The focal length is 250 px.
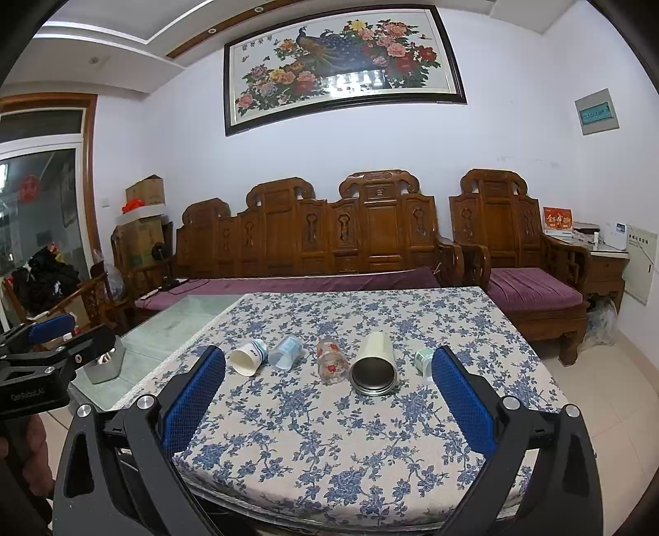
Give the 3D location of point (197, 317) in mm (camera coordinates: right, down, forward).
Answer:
(-520, 157, 904)

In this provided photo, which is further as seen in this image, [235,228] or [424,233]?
[235,228]

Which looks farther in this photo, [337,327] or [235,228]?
[235,228]

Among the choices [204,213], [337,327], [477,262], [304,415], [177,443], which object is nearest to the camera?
[177,443]

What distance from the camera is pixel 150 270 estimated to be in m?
1.70

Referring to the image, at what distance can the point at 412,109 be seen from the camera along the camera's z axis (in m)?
1.37

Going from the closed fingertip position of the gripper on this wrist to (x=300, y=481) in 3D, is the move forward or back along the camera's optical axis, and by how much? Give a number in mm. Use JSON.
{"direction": "forward", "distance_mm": 150}

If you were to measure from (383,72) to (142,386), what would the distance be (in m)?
2.10

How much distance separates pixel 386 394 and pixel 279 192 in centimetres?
159.4

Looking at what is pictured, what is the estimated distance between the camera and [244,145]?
67.32 inches

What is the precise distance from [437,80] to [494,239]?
1.18 meters

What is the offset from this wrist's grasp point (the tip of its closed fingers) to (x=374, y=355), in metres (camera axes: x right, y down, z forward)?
(0.082, 0.102, 0.306)

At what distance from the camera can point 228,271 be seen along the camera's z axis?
1.88 m

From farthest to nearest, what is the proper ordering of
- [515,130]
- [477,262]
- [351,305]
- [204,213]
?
[204,213], [515,130], [477,262], [351,305]

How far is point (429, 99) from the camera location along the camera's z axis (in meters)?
1.31

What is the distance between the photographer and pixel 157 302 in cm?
144.5

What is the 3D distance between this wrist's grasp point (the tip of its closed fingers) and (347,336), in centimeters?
57.0

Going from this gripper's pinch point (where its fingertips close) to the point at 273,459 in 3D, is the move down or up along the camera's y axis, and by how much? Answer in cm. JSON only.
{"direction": "down", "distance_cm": 25.0}

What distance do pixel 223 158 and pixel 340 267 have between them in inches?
51.67

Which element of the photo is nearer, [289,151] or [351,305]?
[351,305]

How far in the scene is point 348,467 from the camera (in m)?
0.30

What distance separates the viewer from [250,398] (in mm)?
468

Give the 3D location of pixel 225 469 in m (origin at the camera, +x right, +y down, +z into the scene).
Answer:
(-0.163, 0.303, 0.292)

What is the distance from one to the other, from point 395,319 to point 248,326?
466 millimetres

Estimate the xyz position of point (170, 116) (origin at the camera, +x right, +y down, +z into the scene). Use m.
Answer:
(-1.549, -1.589, 1.755)

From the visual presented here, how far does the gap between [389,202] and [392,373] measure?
1.31 meters

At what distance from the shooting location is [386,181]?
5.029 feet
